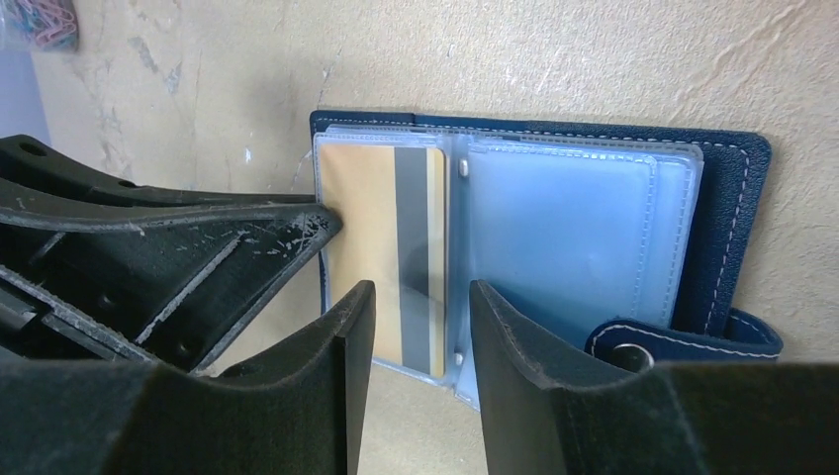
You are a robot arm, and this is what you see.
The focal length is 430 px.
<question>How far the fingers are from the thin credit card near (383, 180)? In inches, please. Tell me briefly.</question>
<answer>About 1.6 in from the thin credit card.</answer>
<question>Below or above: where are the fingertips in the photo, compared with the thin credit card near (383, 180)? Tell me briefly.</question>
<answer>In the photo, the fingertips are below the thin credit card near (383, 180).</answer>
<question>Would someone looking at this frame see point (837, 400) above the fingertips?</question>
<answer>No.</answer>
